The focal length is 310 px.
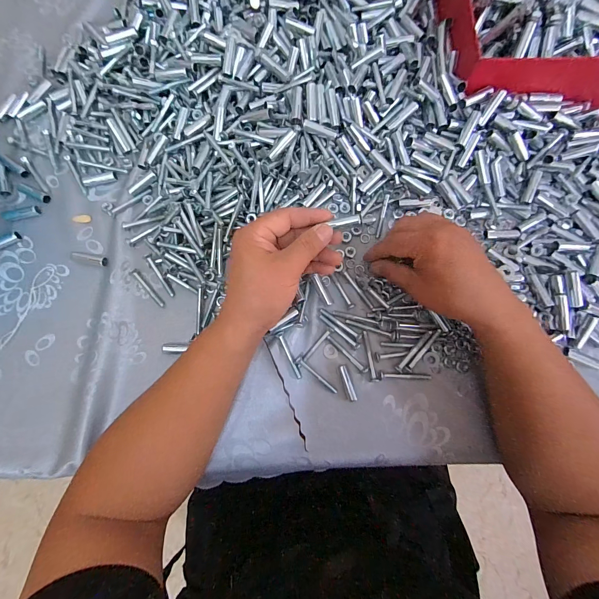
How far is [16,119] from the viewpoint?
1.312ft

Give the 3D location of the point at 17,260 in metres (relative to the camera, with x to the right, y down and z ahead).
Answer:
(-0.338, -0.047, 0.373)

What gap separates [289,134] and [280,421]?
1.031ft

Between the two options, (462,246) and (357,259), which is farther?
(357,259)

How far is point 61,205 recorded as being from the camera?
1.261 feet

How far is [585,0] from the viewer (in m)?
0.342

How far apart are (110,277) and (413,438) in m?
0.386

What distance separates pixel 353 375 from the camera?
13.60 inches

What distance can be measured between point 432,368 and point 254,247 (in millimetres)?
234

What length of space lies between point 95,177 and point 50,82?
156mm

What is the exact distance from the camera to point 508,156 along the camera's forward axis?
0.374m

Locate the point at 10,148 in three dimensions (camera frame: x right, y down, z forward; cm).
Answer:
(-36.6, -19.1, 39.3)

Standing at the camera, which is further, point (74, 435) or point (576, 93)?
point (576, 93)

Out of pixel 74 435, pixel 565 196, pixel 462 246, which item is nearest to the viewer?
pixel 462 246

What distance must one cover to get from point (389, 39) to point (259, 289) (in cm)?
38.0

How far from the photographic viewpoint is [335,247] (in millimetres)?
365

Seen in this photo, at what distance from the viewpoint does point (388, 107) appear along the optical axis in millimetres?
360

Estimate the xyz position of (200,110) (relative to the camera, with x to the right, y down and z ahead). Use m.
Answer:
(-0.124, -0.235, 0.387)

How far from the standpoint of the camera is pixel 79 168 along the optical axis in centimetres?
38.7

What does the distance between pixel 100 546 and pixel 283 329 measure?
231 mm

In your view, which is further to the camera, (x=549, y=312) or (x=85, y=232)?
(x=85, y=232)

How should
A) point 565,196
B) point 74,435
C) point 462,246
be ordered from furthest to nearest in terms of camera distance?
point 565,196 → point 74,435 → point 462,246

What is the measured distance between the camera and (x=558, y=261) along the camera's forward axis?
1.155 feet
